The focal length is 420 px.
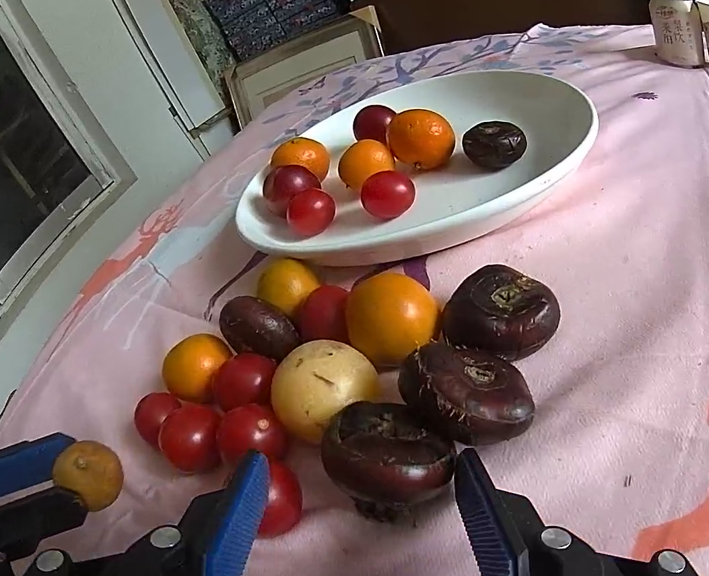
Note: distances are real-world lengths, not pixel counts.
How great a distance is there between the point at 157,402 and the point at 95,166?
1.414 metres

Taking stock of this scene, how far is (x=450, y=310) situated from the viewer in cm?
15.9

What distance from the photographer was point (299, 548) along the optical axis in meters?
0.124

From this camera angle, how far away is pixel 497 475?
119 mm

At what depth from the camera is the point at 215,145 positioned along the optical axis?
1551mm

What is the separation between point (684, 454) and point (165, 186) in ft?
5.166

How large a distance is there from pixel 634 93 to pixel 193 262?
1.409ft

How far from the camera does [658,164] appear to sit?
206 mm

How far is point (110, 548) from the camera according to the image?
0.143 meters

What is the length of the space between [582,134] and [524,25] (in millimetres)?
1107

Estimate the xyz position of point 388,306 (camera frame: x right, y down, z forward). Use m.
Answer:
(0.013, 0.007, 0.159)

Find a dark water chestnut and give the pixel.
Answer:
(388, 453)

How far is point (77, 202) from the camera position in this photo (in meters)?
1.184

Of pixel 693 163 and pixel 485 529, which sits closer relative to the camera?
pixel 485 529

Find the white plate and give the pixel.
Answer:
(549, 164)

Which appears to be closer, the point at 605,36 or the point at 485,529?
the point at 485,529

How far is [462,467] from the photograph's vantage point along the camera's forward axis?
10.4 centimetres

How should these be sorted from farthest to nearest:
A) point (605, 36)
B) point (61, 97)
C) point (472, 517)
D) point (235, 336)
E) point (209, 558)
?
point (61, 97)
point (605, 36)
point (235, 336)
point (472, 517)
point (209, 558)

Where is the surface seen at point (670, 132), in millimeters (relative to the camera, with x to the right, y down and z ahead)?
(230, -128, 227)
